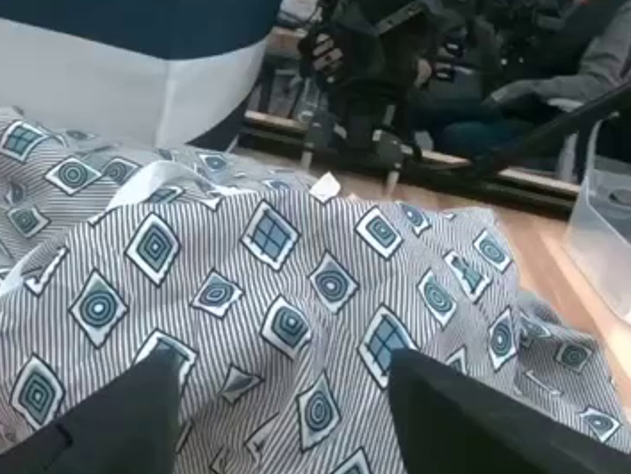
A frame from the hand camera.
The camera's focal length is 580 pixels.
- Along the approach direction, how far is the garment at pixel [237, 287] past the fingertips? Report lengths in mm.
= 75
